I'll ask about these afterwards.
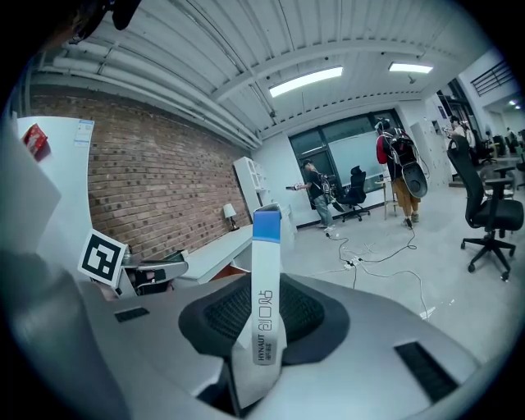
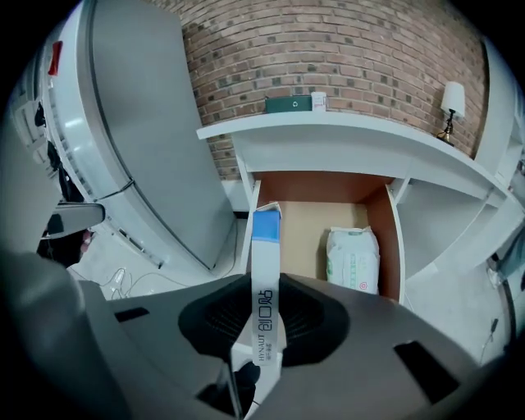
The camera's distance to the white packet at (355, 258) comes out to 0.2 meters.
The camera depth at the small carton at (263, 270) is 0.1 meters.
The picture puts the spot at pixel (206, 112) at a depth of 0.6 meters.
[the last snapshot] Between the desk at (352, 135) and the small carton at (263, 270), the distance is 0.2 meters.
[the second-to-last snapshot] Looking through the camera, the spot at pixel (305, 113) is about 2.9 meters away.
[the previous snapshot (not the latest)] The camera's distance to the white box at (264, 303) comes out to 0.1 meters.
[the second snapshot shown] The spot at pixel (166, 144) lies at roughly 0.4 meters from the camera.
